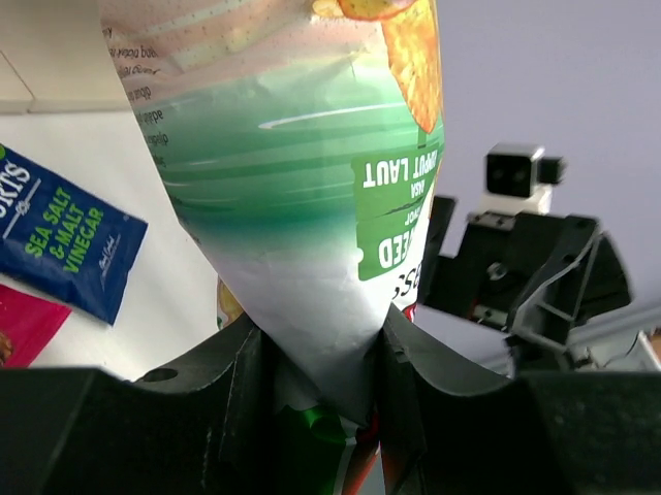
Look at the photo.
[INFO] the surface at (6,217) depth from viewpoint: 33.8 cm
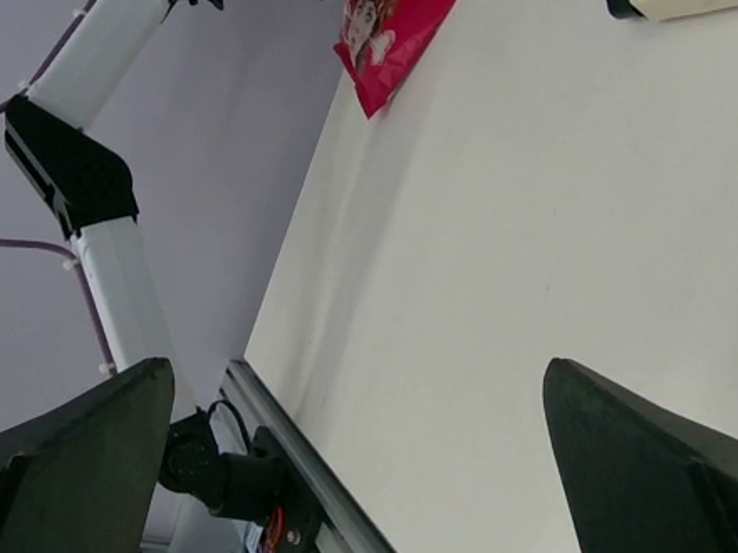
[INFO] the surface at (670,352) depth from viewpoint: 32.5 cm
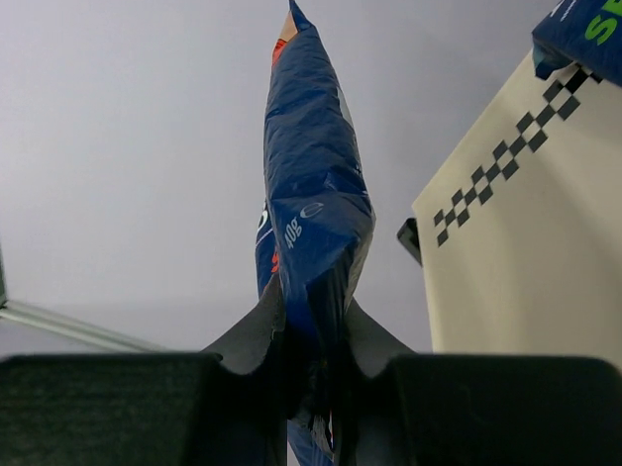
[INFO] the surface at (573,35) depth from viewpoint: 17.0 cm
